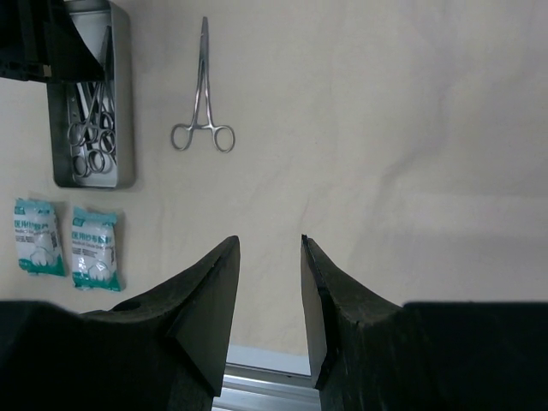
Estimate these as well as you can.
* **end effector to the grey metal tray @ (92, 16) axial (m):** 0.318
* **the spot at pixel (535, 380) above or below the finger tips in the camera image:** below
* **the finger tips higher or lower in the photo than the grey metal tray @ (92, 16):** lower
